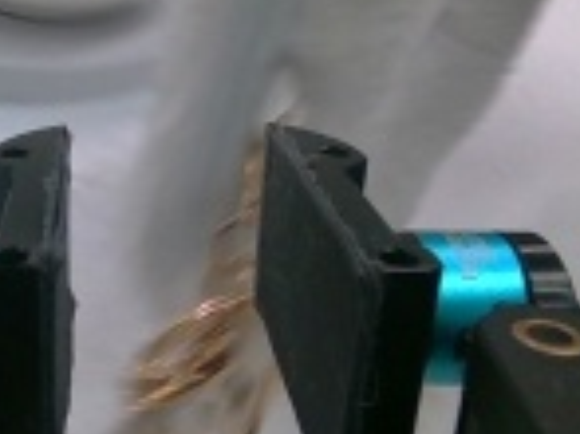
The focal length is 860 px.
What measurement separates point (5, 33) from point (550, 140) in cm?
22.3

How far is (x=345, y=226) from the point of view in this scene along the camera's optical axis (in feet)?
0.290

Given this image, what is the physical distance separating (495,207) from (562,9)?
22.4cm

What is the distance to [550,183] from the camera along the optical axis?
0.351 meters

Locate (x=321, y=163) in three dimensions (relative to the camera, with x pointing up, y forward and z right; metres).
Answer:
(0.006, 0.103, 0.003)

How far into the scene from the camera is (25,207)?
85mm

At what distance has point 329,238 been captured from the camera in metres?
0.090

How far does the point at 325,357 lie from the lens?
0.301ft

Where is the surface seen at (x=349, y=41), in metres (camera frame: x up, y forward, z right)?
(0.032, 0.161, 0.010)

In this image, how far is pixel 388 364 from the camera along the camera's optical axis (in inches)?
3.29

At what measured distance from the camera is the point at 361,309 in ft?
0.269

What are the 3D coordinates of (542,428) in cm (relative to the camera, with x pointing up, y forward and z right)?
(-1.5, 6.7, 1.7)

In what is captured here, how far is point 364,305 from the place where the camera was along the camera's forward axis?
3.20 inches

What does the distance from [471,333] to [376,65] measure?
9.1 cm

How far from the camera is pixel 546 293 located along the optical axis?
3.52 inches

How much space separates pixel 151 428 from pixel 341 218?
0.129m

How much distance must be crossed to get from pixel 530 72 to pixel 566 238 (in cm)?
13.3
